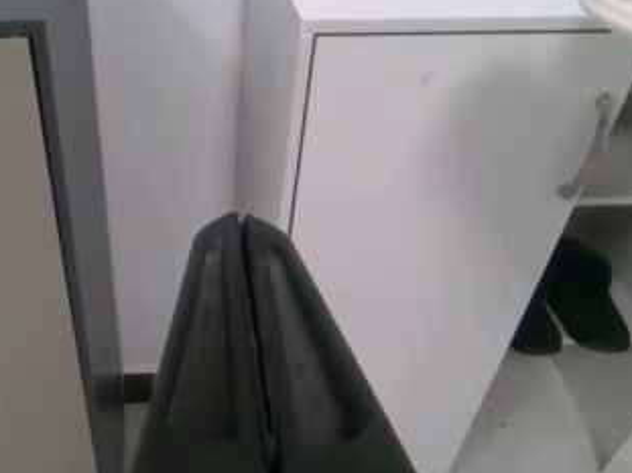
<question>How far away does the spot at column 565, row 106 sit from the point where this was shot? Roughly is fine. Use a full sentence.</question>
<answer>The camera is separated from the spot at column 565, row 106 by 51 centimeters.</answer>
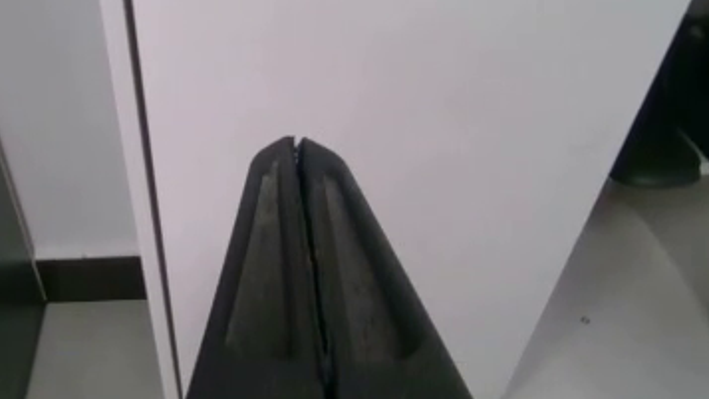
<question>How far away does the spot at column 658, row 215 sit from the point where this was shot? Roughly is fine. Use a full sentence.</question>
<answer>The camera is separated from the spot at column 658, row 215 by 67 centimeters.</answer>
